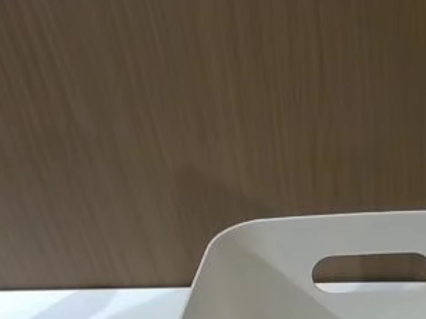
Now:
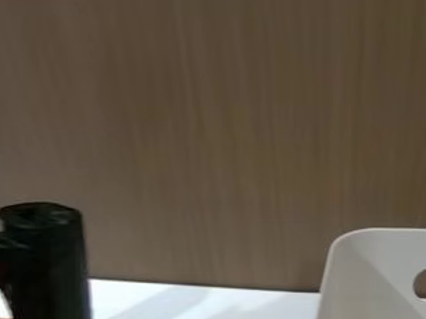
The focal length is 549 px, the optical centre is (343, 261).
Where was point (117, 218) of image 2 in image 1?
[2, 225]
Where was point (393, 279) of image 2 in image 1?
[289, 272]
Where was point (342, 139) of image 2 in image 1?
[229, 120]
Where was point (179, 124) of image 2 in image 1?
[49, 116]
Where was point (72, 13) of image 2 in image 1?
out of view
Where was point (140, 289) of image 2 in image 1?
[41, 298]
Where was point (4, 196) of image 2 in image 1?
out of view
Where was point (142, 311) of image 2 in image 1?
out of view
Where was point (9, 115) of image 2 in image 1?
out of view
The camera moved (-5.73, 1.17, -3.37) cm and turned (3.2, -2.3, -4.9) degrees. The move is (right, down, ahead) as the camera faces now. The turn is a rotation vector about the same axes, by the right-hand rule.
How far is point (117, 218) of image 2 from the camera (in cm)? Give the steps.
In image 1: (2, 225)
Lens distortion: small
Without the rotation = (2, 225) rotated by (-3.2, 2.3, 4.9) degrees = (36, 229)
Shift in x = 36 - 117 = -81 px
Pixels from centre = 36 - 343 = -307 px
Depth = (focal length · move right - pixels from centre · move ahead) / shift = (549 · (-5.73) - (-307) · (-3.37)) / (-81) = (-3145.77 - 1034.59) / (-81) = -4180.36 / (-81) = 51.6 cm
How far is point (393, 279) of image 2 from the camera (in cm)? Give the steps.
In image 1: (289, 272)
Lens distortion: small
Without the rotation = (289, 272) rotated by (-3.2, 2.3, 4.9) degrees = (309, 299)
Shift in x = 309 - 393 = -84 px
Pixels from centre = 309 - 343 = -34 px
Depth = (focal length · move right - pixels from centre · move ahead) / shift = (549 · (-5.73) - (-34) · (-3.37)) / (-84) = (-3145.77 - 114.58) / (-84) = -3260.35 / (-84) = 38.8 cm
